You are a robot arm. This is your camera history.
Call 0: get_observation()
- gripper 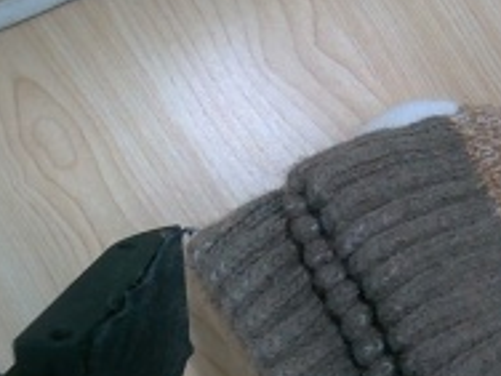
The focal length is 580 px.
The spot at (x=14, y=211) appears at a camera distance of 24 centimetres.
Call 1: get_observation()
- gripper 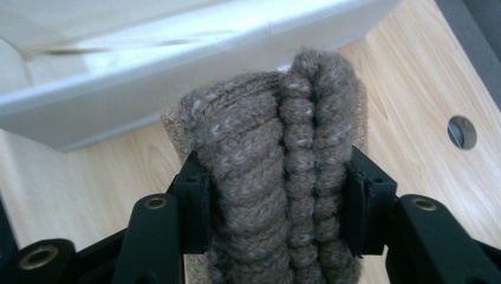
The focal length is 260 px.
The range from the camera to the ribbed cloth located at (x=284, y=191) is 8 centimetres.
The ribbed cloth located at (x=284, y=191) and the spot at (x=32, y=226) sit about 25 centimetres from each other.
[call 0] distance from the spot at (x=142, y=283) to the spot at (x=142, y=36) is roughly 20 centimetres
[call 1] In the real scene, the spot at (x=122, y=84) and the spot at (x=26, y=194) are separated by 15 centimetres, point to point.
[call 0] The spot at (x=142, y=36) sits 27 centimetres from the camera.
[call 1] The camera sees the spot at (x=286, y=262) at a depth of 8 centimetres.
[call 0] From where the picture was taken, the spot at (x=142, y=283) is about 8 centimetres away.
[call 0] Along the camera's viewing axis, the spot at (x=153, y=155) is 25 centimetres out.
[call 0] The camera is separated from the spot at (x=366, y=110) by 26 centimetres.
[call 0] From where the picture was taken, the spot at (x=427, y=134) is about 18 centimetres away.
